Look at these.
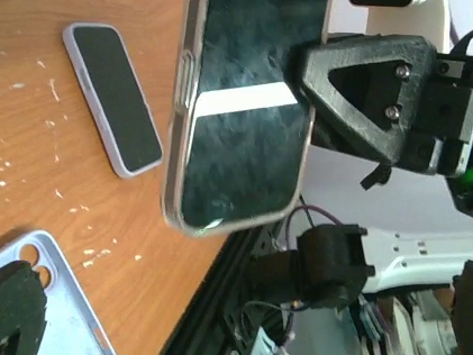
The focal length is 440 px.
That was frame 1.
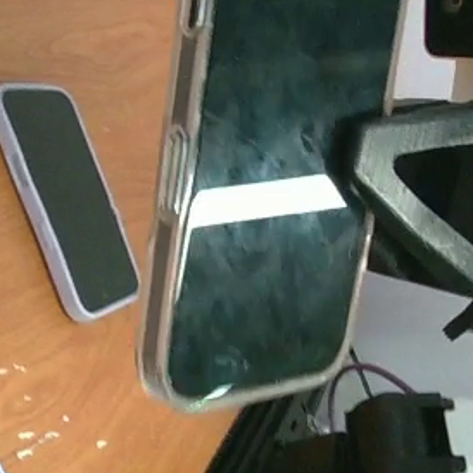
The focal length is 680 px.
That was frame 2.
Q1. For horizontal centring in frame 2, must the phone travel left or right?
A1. right

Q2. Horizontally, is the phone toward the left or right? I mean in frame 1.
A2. left

